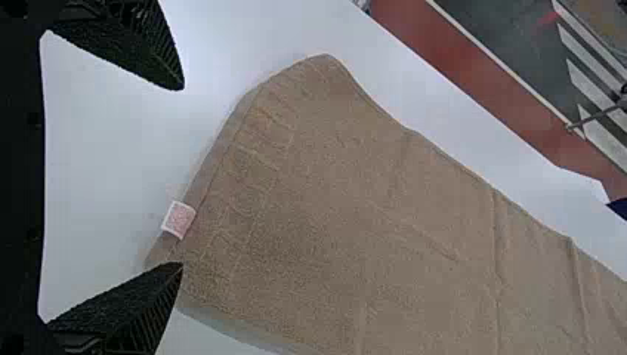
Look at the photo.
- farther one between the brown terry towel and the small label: the brown terry towel
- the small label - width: 2 centimeters
